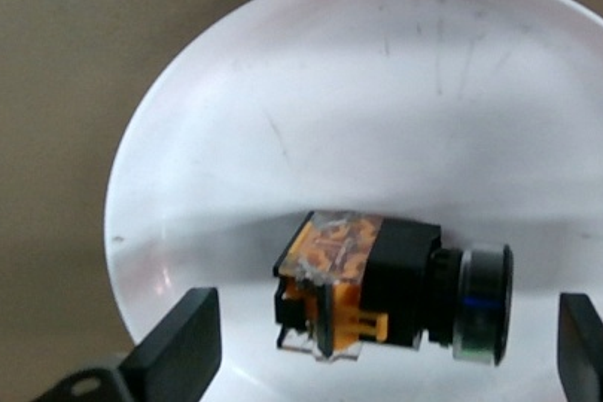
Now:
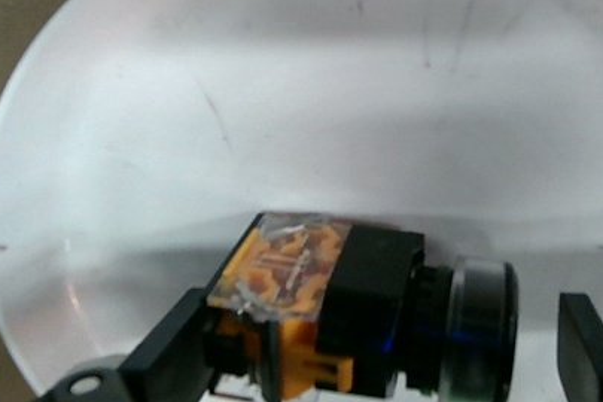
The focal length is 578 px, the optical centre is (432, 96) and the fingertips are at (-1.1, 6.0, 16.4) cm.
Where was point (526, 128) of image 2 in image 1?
[517, 139]
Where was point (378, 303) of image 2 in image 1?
[406, 272]
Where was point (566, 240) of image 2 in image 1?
[553, 226]
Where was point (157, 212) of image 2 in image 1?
[231, 210]
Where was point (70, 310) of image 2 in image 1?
[164, 286]
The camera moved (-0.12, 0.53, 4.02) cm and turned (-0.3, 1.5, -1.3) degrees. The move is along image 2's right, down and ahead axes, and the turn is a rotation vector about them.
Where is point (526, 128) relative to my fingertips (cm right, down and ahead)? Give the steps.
Same point in image 1: (517, 139)
Lens distortion: small
With the camera's turn undone = (517, 139) rotated by (0.3, -1.5, 1.3) degrees = (501, 138)
Disparity in x = 501 − 526 = -25 px
Pixels from centre = 501 − 432 = 69 px
Depth = (focal length × move right − pixels from centre × move ahead) / disparity = (578 × (-0.12) − 69 × 4.02) / (-25) = (-69.36 − 277.38) / (-25) = -346.74 / (-25) = 13.9 cm
Right of the camera = (x − centre x) × depth / focal length = (526 − 432) × 13.9 / 578 = 2.3 cm
Down from the camera = (y − centre y) × depth / focal length = (128 − 96) × 13.9 / 578 = 0.8 cm
Offset = (right, down, depth) − fingertips = (2.3, 0.8, 13.9) − (-1.1, 6.0, 16.4) = (3.4, -5.2, -2.5) cm
If I closed now, would that point be between the fingertips? no
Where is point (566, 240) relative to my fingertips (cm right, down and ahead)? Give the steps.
Same point in image 1: (553, 226)
Lens distortion: small
With the camera's turn undone = (553, 226) rotated by (0.3, -1.5, 1.3) degrees = (534, 225)
Disparity in x = 534 − 566 = -32 px
Pixels from centre = 534 − 432 = 102 px
Depth = (focal length × move right − pixels from centre × move ahead) / disparity = (578 × (-0.12) − 102 × 4.02) / (-32) = (-69.36 − 410.04) / (-32) = -479.4 / (-32) = 15.0 cm
Right of the camera = (x − centre x) × depth / focal length = (566 − 432) × 15.0 / 578 = 3.5 cm
Down from the camera = (y − centre y) × depth / focal length = (240 − 96) × 15.0 / 578 = 3.7 cm
Offset = (right, down, depth) − fingertips = (3.5, 3.7, 15.0) − (-1.1, 6.0, 16.4) = (4.6, -2.3, -1.4) cm
If I closed now, would that point be between the fingertips? no
